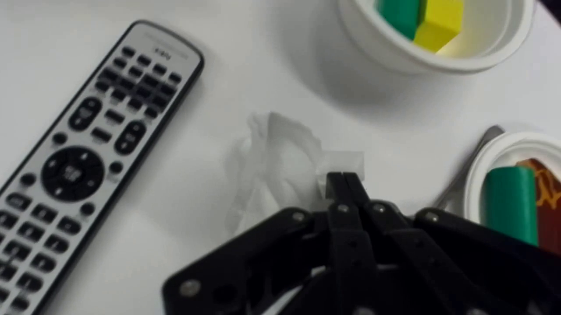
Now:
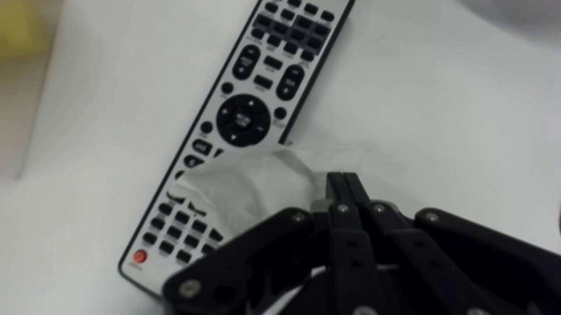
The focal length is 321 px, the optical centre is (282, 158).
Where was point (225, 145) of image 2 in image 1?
[47, 200]
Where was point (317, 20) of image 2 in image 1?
[165, 81]
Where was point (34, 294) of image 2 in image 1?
out of view
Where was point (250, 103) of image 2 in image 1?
[84, 156]
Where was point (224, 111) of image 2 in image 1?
[52, 163]
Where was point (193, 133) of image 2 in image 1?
[10, 186]
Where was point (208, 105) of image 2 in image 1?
[34, 157]
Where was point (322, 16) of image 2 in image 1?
[170, 77]
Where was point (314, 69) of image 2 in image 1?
[156, 126]
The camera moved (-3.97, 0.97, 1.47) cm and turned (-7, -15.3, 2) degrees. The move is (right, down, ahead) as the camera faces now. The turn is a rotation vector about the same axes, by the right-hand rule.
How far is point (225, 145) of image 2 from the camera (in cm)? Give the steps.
Match in image 1: (47, 200)
Lens distortion: small
Without the rotation = (47, 200) rotated by (7, 15.3, -2) degrees = (161, 163)
Shift in x = 161 − 225 = -64 px
Pixels from centre = 161 − 282 = -121 px
Depth = (focal length × move right − pixels from centre × move ahead) / shift = (321 × (-3.97) − (-121) × 1.47) / (-64) = (-1274.37 − (-177.87)) / (-64) = -1096.5 / (-64) = 17.1 cm
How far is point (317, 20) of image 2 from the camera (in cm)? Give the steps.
Match in image 1: (165, 81)
Lens distortion: small
Without the rotation = (165, 81) rotated by (7, 15.3, -2) degrees = (250, 47)
Shift in x = 250 − 317 = -67 px
Pixels from centre = 250 − 282 = -32 px
Depth = (focal length × move right − pixels from centre × move ahead) / shift = (321 × (-3.97) − (-32) × 1.47) / (-67) = (-1274.37 − (-47.04)) / (-67) = -1227.33 / (-67) = 18.3 cm
